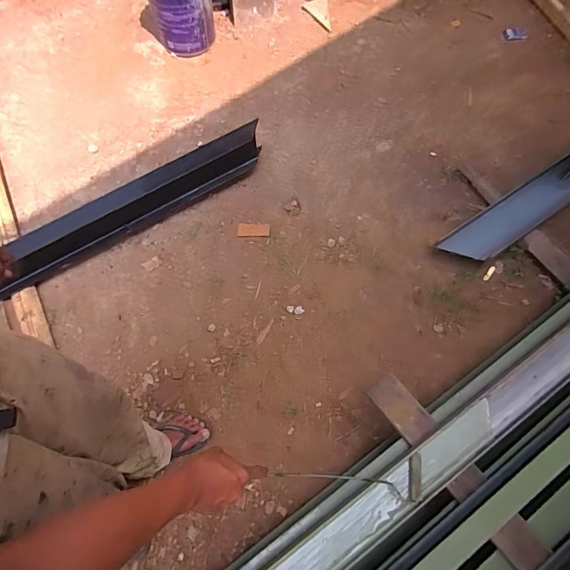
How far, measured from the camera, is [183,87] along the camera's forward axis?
174.2 centimetres

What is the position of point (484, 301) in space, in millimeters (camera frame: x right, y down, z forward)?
(706, 59, 1346)

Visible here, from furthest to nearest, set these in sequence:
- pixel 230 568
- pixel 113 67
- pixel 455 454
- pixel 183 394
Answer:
pixel 113 67 → pixel 183 394 → pixel 230 568 → pixel 455 454

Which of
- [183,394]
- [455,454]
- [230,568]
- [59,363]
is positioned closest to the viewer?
[59,363]

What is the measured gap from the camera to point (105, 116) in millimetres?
1699

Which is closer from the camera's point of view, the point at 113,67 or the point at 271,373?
the point at 271,373

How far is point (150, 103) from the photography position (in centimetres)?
174.1

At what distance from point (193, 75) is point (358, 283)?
1276 millimetres

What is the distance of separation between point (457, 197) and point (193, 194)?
3.393 ft

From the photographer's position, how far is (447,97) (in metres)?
1.735

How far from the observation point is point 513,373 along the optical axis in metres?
0.995

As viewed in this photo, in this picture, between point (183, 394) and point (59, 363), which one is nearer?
point (59, 363)

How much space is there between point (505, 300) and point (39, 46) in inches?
95.01

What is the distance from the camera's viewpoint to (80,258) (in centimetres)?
140.2

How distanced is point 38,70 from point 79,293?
1.236m

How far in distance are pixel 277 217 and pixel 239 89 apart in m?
0.716

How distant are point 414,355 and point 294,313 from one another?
1.386 ft

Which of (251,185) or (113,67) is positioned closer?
(251,185)

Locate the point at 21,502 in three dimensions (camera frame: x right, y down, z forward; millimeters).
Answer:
(-347, 287, 501)

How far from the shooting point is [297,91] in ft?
5.786

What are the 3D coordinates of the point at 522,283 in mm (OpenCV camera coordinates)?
(855, -7, 1370)

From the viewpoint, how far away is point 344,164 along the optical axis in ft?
5.176

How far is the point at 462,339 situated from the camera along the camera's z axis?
1.273 metres
